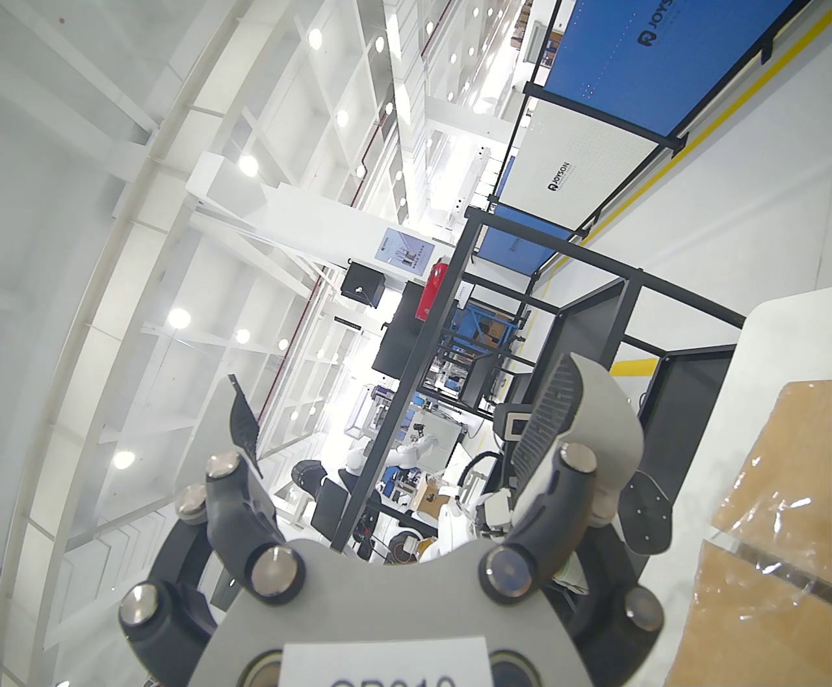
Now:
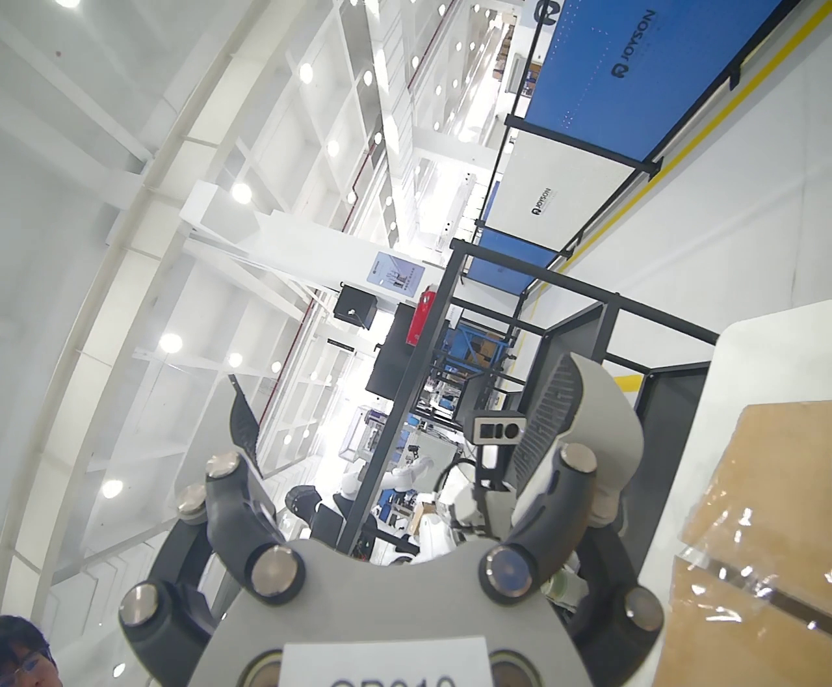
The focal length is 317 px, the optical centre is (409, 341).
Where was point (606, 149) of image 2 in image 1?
[629, 122]
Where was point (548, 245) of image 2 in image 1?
[564, 223]
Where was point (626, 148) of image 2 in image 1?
[650, 122]
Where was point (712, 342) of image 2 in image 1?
[737, 324]
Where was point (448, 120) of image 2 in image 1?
[462, 89]
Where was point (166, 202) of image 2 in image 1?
[172, 174]
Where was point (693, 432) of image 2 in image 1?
[714, 415]
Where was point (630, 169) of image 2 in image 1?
[653, 144]
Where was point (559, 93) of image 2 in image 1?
[581, 61]
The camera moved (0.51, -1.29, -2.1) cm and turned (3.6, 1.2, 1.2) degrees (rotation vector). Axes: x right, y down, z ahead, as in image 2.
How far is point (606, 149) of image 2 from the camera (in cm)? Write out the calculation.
Match in image 1: (629, 122)
Lens distortion: too large to triangulate
Estimated depth ≈ 217.5 cm
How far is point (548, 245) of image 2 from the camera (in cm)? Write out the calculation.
Match in image 1: (564, 223)
Lens distortion: small
With the camera's turn undone = (564, 223) rotated by (-3.6, -1.2, -1.2) degrees = (550, 243)
Disparity in x = 550 − 548 = 2 px, too small to triangulate
Estimated depth ≈ 337.8 cm
